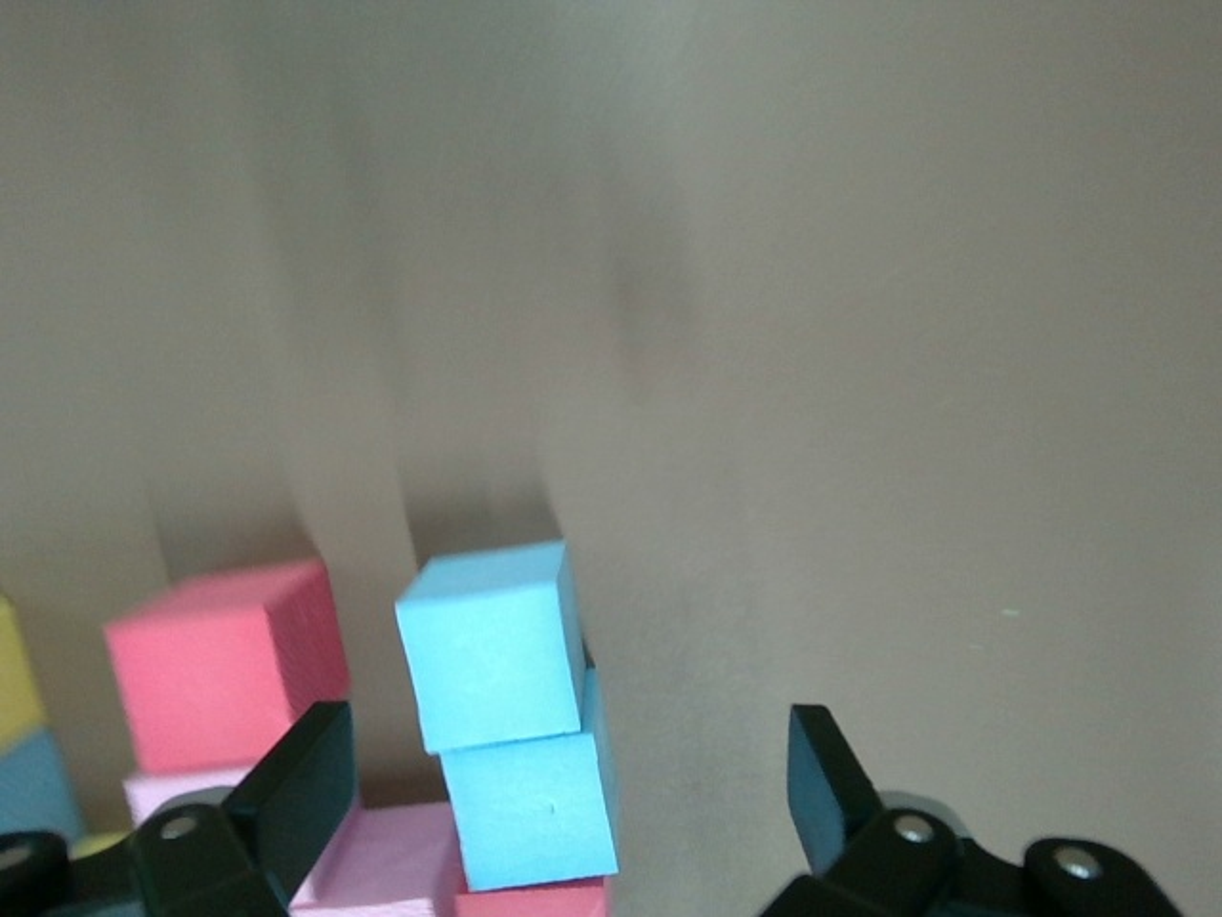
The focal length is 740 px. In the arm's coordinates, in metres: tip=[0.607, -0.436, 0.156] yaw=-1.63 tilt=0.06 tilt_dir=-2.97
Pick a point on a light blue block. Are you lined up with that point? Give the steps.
Light blue block: pixel (35, 791)
Where the gripper would land: (588, 551)
Error right in the picture ≈ -0.252 m
Error up in the picture ≈ -0.104 m
Picture right, in the arm's axes = (cos(yaw), sin(yaw)) = (cos(-1.63), sin(-1.63)) = (-0.059, -0.998)
Picture up, in the arm's axes = (-sin(yaw), cos(yaw)) = (0.998, -0.059)
Move = error right * picture right + error up * picture up = -0.252 * (-0.059, -0.998) + (-0.104) * (0.998, -0.059) = (-0.089, 0.258) m
Target = tip + move = (0.607, -0.436) + (-0.089, 0.258) = (0.518, -0.178) m
Distance to move = sqrt((-0.089)^2 + 0.258^2) = 0.273 m
Lined up (within 0.02 m)? 0.273 >= 0.02, so no
